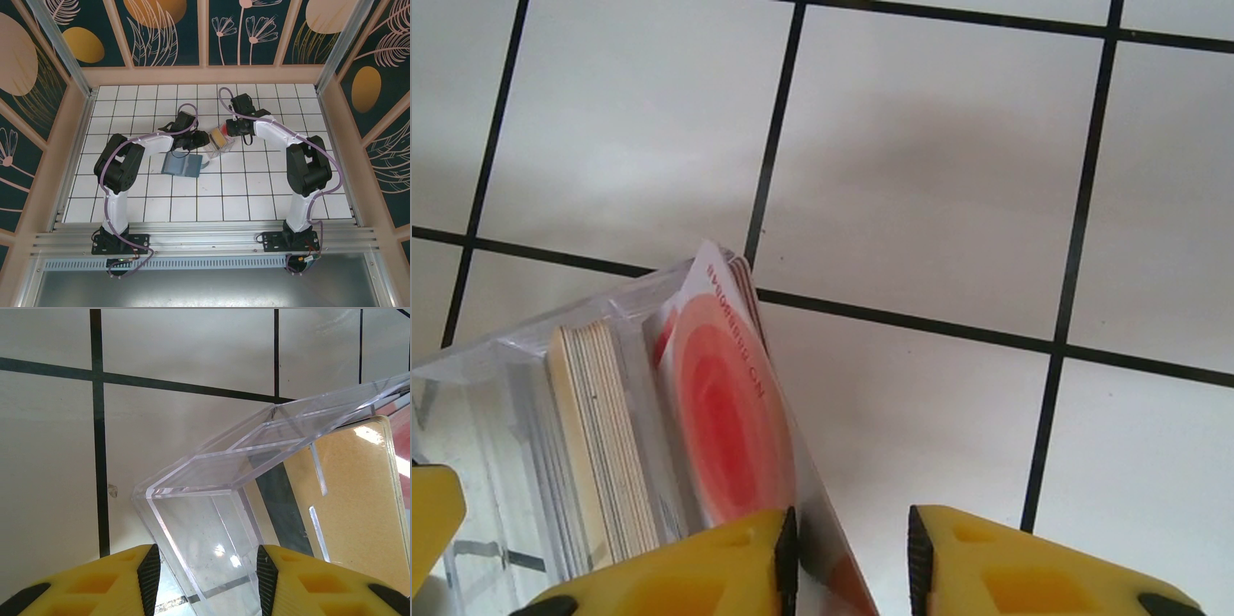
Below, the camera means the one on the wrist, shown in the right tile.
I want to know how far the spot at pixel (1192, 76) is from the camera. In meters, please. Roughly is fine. 0.17 meters.
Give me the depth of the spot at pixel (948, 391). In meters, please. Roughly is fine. 0.17 meters.
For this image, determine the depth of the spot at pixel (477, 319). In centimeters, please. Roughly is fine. 20 centimeters.
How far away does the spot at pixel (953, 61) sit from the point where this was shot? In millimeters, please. 183 millimeters.
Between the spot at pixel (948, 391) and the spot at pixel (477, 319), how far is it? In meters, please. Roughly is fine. 0.16 meters.
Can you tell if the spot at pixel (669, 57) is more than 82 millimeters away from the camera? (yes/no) Yes.
